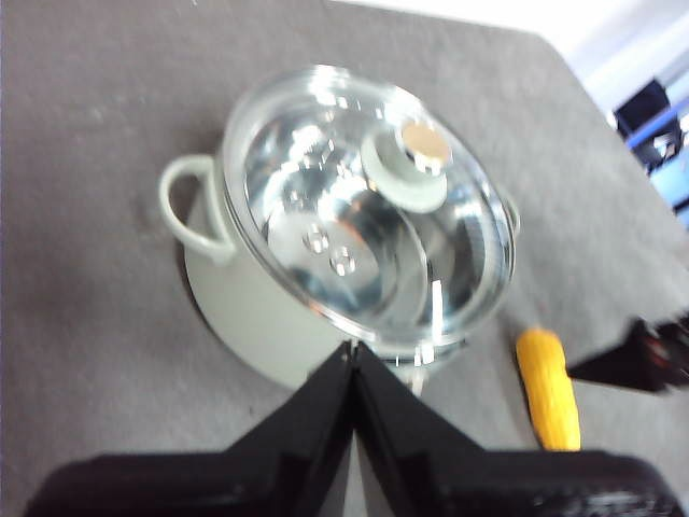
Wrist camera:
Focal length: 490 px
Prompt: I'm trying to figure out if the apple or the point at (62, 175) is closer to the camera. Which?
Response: I don't see the apple anywhere in the frame.

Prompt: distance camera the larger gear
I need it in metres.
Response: I don't see any larger gear in this image.

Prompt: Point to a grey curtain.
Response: I can't answer that: there isn't a grey curtain in the photo.

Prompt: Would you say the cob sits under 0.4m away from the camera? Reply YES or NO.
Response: NO.

